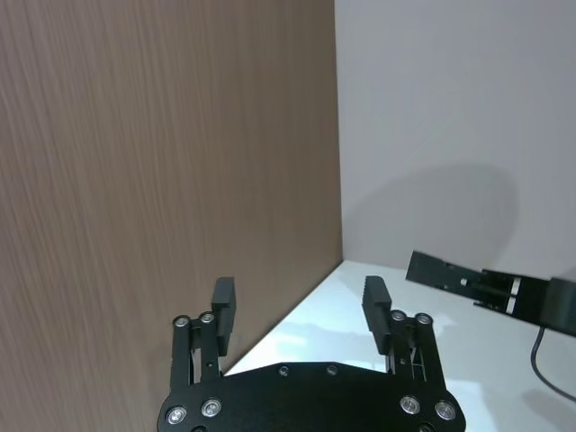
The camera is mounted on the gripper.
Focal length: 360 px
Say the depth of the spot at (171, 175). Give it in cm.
39.0 centimeters

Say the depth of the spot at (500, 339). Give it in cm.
54.3 centimeters

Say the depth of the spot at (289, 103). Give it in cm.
57.4 centimeters

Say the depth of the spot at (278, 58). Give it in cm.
53.2 centimeters

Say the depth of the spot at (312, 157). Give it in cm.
66.1 centimeters

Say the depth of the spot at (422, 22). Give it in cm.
59.8 centimeters

